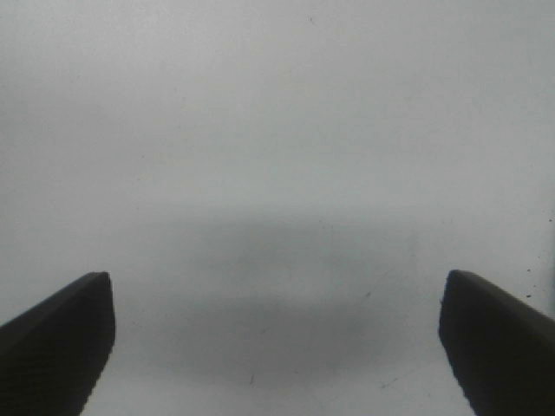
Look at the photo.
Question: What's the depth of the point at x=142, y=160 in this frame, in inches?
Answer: Roughly 8.8 inches.

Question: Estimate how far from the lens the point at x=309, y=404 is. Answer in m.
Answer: Roughly 0.256 meters from the viewpoint.

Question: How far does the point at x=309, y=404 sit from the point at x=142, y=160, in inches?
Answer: Best guess: 6.7 inches.

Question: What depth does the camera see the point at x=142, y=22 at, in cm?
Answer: Roughly 21.5 centimeters from the viewpoint.

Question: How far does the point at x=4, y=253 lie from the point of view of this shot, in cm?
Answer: Its depth is about 22.1 centimeters.

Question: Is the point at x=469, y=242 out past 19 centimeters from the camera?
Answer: yes

